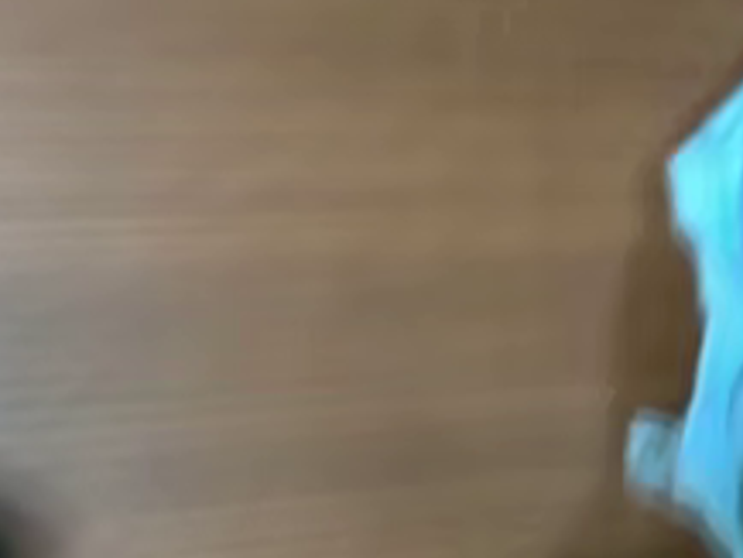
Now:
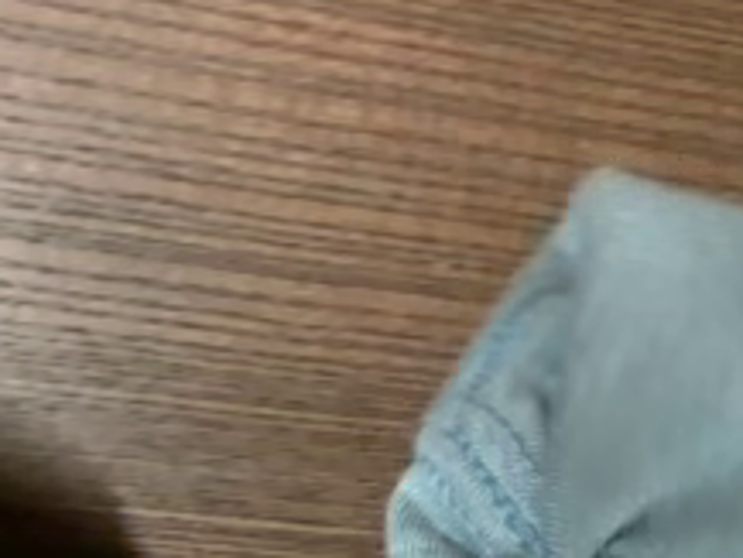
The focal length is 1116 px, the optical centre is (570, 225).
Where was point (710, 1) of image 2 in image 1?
[206, 8]
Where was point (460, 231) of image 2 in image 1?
[57, 174]
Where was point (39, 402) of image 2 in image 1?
out of view
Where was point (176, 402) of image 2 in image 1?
out of view
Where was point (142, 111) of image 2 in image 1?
out of view
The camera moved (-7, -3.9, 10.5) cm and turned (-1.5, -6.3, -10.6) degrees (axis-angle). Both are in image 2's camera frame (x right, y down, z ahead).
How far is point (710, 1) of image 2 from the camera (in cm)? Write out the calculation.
Same point in image 1: (206, 8)
Lens distortion: small
Without the rotation = (206, 8) rotated by (1.5, 6.3, 10.6) degrees = (382, -67)
Parallax in x = 382 - 710 = -328 px
Pixels from centre = 382 - 570 = -188 px
Depth = (focal length * move right - pixels from centre * move ahead) / parallax = (1116 * (-7) - (-188) * 10.5) / (-328) = (-7812 - (-1974)) / (-328) = -5838 / (-328) = 17.8 cm
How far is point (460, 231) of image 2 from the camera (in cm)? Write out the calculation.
Same point in image 1: (57, 174)
Lens distortion: small
Without the rotation = (57, 174) rotated by (1.5, 6.3, 10.6) degrees = (217, 69)
Parallax in x = 217 - 460 = -243 px
Pixels from centre = 217 - 570 = -353 px
Depth = (focal length * move right - pixels from centre * move ahead) / parallax = (1116 * (-7) - (-353) * 10.5) / (-243) = (-7812 - (-3706.5)) / (-243) = -4105.5 / (-243) = 16.9 cm
